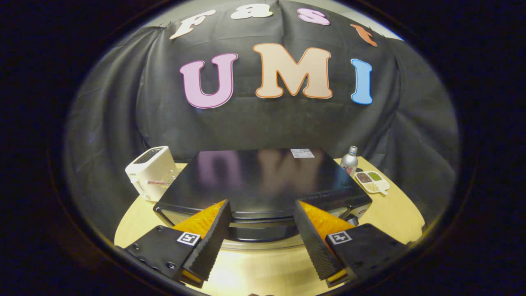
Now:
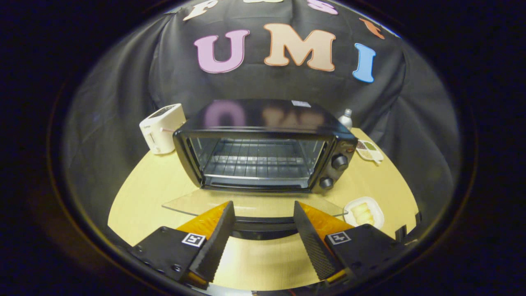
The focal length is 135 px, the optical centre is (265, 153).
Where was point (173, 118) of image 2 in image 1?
[160, 166]
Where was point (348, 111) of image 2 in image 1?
[353, 148]
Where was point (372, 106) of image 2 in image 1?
[372, 129]
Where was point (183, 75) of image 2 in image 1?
[170, 110]
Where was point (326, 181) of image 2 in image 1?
hidden
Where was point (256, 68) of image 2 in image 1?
[247, 102]
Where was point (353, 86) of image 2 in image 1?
[352, 112]
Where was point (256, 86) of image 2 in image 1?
[248, 123]
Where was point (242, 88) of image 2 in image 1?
[234, 126]
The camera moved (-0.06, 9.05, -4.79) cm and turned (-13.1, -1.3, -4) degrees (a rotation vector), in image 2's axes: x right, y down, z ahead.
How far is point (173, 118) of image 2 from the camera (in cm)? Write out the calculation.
Match in image 1: (160, 166)
Lens distortion: too large to triangulate
Depth ≈ 41.7 cm
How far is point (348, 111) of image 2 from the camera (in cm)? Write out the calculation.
Match in image 1: (353, 148)
Lens distortion: too large to triangulate
Depth ≈ 40.5 cm
